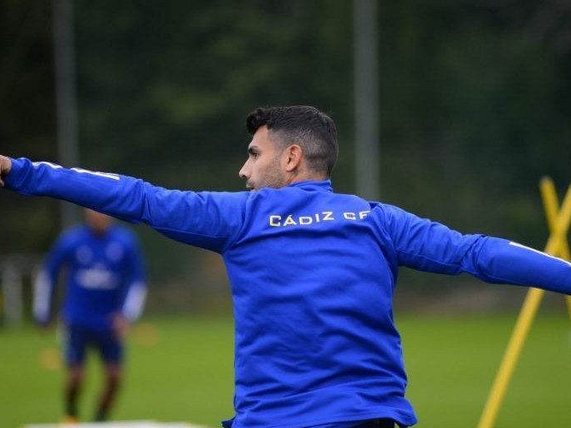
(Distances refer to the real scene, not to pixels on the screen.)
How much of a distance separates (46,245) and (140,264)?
2905cm

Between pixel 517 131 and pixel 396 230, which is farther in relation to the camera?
pixel 517 131

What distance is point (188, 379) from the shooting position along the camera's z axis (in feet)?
102

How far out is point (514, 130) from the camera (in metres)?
43.2

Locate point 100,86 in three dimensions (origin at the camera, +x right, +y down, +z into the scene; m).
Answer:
(-3.43, -2.37, 44.48)

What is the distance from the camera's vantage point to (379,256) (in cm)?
776

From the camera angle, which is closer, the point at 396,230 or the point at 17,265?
the point at 396,230

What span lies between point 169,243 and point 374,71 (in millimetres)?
5119

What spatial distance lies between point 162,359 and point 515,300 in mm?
9075

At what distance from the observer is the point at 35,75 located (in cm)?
5870

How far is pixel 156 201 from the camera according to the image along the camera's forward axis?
7707 millimetres

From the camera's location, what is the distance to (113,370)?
76.7 ft

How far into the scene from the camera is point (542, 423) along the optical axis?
21.5m

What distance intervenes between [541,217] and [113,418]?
18135mm

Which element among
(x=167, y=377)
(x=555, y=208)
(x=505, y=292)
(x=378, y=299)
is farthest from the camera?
(x=505, y=292)

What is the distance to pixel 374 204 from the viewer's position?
8.04 m

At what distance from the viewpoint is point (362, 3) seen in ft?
143

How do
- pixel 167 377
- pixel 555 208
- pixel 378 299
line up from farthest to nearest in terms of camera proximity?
1. pixel 167 377
2. pixel 555 208
3. pixel 378 299

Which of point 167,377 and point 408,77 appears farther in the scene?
point 408,77

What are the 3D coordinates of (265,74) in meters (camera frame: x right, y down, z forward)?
(-0.37, -2.55, 43.94)

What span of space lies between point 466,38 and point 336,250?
119ft

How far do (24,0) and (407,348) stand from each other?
28019 millimetres

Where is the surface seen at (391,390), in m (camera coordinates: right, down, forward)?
(0.34, 0.56, 7.59)
